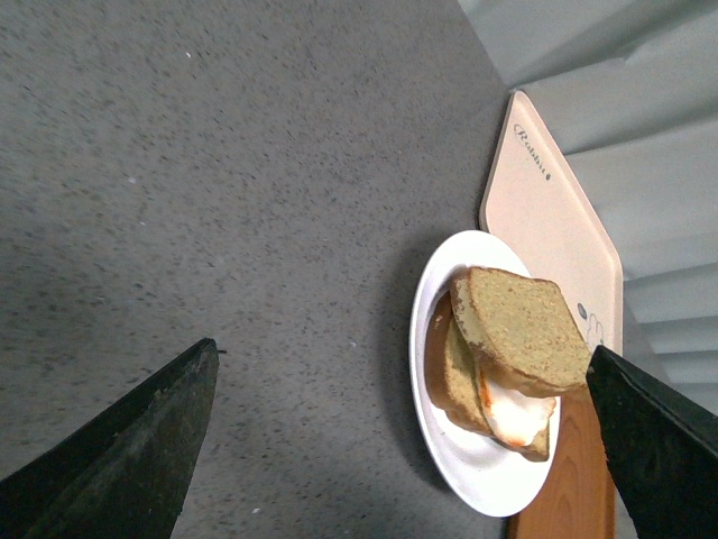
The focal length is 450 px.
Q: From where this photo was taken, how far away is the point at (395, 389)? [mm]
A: 320 millimetres.
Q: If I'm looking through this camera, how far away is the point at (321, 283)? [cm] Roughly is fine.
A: 29 centimetres.
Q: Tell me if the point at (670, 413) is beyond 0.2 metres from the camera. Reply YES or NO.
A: NO
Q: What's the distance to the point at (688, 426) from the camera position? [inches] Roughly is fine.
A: Estimated at 3 inches.
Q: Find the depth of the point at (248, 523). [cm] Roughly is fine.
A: The camera is 22 centimetres from the point at (248, 523).
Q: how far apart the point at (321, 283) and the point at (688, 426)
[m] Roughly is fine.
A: 0.23 metres or so.
